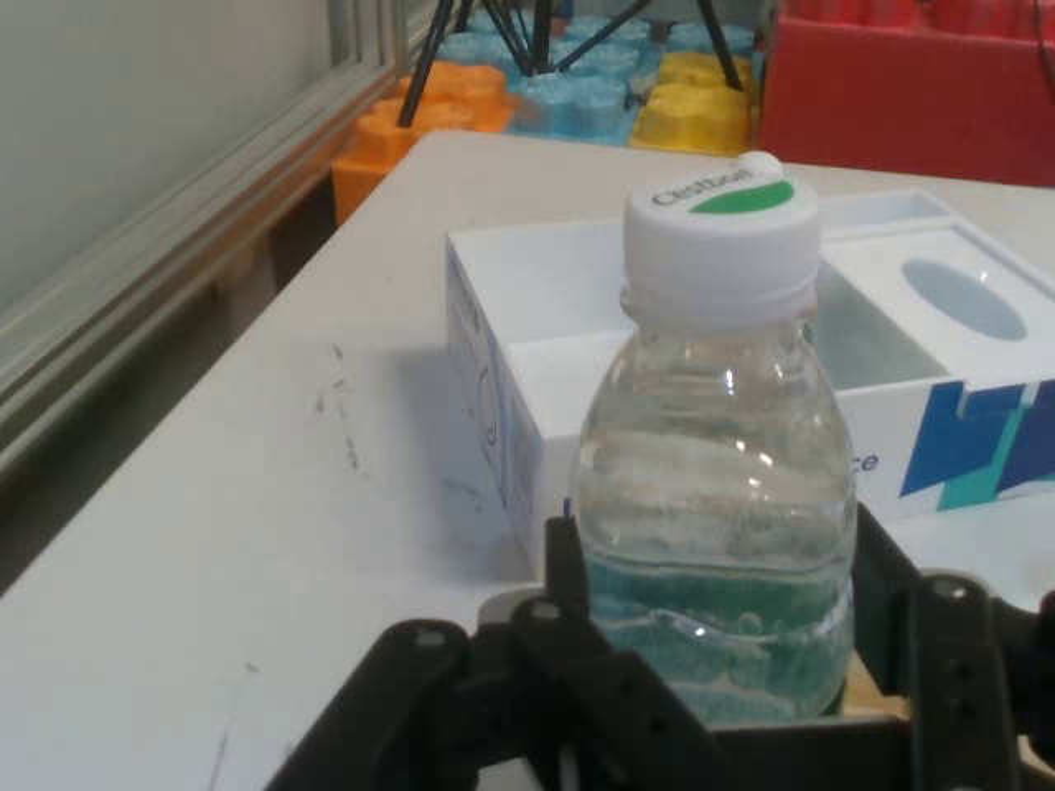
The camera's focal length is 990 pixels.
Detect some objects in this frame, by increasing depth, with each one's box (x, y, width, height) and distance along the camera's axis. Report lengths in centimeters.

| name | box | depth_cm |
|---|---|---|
| white cardboard box | [448, 191, 607, 382] | 47.7 |
| red plastic box | [758, 0, 297, 186] | 103.5 |
| yellow plastic block | [630, 82, 120, 73] | 113.3 |
| blue plastic block | [509, 73, 126, 72] | 114.7 |
| orange plastic block | [331, 61, 182, 163] | 115.4 |
| black tripod | [399, 0, 344, 127] | 121.4 |
| yellow plastic block | [656, 51, 96, 36] | 126.3 |
| blue plastic block | [551, 41, 89, 41] | 127.9 |
| blue plastic block | [437, 31, 86, 55] | 129.8 |
| blue plastic block | [666, 23, 87, 35] | 139.5 |
| blue plastic block | [564, 16, 87, 40] | 140.0 |

